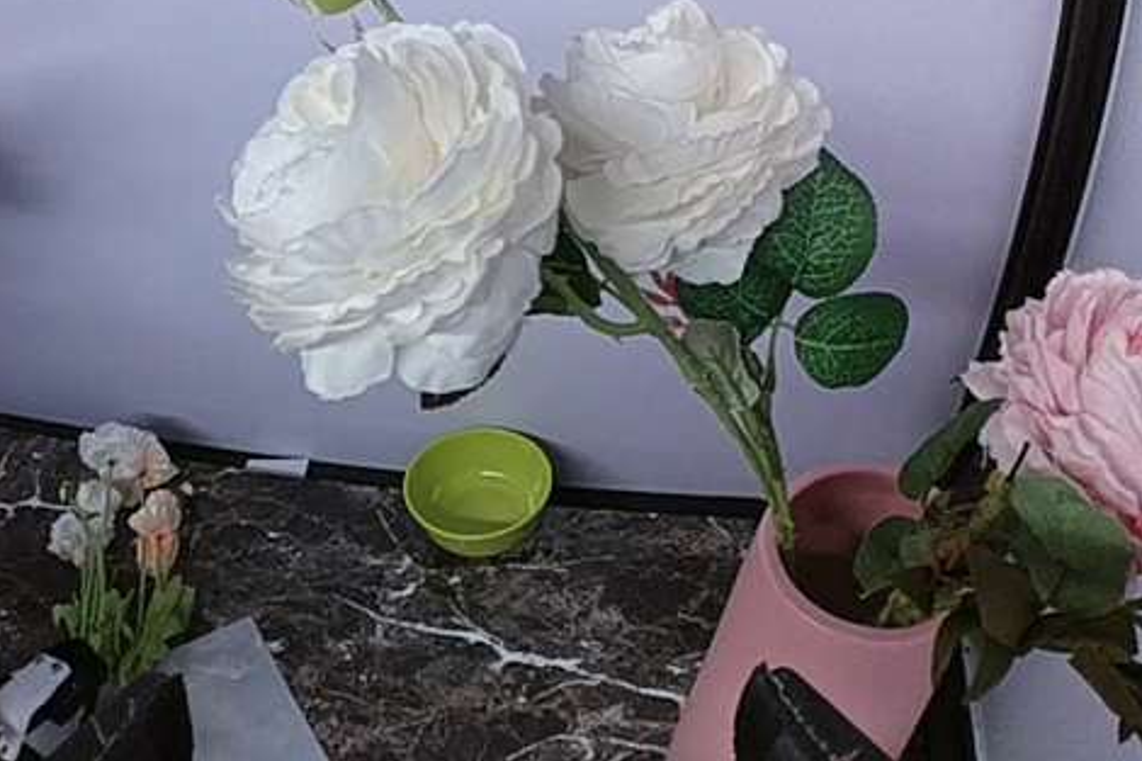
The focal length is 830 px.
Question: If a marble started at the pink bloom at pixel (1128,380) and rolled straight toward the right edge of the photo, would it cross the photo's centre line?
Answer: no

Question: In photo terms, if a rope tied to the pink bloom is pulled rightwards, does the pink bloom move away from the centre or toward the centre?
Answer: away from the centre

